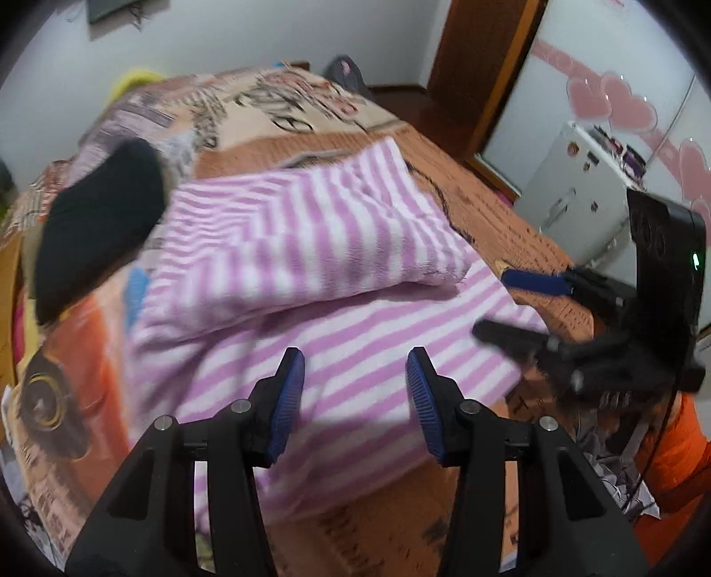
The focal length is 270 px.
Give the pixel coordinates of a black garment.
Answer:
(93, 223)

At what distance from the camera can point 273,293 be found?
0.375 ft

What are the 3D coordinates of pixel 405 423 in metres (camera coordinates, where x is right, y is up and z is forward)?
(0.022, -0.063, 0.112)

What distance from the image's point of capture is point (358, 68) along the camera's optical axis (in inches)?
56.93

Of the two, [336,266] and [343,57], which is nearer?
[336,266]

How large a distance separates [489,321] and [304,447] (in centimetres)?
11.8

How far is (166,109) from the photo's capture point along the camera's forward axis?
39.1 cm

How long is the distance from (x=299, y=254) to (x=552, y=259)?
35.2 cm

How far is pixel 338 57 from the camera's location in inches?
49.72

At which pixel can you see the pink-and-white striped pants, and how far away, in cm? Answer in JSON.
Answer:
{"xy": [311, 266], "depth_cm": 11.9}

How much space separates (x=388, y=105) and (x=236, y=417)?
2022 mm

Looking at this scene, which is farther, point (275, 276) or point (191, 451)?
point (275, 276)

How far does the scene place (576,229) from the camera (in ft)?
2.122

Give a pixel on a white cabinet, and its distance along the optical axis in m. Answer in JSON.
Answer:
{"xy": [577, 187], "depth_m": 0.598}

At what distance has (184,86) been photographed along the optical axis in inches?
17.28

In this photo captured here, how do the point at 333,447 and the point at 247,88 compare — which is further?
the point at 247,88

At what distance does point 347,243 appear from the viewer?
0.400ft

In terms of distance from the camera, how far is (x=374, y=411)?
0.115 meters

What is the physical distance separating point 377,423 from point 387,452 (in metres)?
0.016

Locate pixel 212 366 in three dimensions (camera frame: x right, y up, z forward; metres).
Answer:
(-0.072, -0.040, 0.118)
